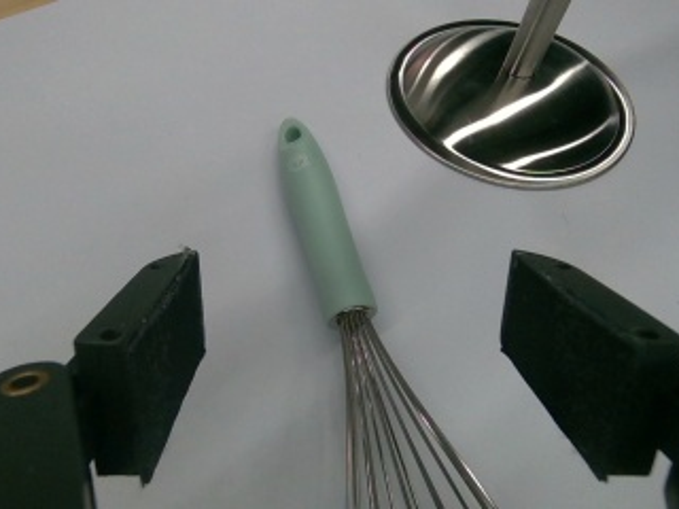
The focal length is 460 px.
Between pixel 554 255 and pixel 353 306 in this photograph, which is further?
pixel 554 255

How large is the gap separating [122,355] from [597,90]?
0.314 metres

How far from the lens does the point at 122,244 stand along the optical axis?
218mm

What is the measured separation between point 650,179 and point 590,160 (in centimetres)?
3.3

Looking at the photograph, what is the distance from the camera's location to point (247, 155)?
252 millimetres

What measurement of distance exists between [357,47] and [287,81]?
5.7 cm

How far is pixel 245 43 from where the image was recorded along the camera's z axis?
30.2 centimetres

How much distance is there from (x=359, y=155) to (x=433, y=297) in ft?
0.302

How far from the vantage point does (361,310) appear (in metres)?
0.183

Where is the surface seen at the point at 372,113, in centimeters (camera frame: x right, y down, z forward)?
(1.9, -8.4, 27.5)

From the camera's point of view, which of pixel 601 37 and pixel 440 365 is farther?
pixel 601 37

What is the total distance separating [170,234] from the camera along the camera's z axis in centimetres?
22.2

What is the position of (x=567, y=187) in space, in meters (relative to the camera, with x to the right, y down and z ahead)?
(0.122, -0.036, 0.256)

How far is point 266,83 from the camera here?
0.930ft

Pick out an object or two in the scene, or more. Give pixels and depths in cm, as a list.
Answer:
- whisk (323, 234): 20.2 cm

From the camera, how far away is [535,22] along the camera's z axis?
0.253 meters

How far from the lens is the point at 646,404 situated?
0.071 metres

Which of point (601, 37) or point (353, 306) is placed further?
point (601, 37)
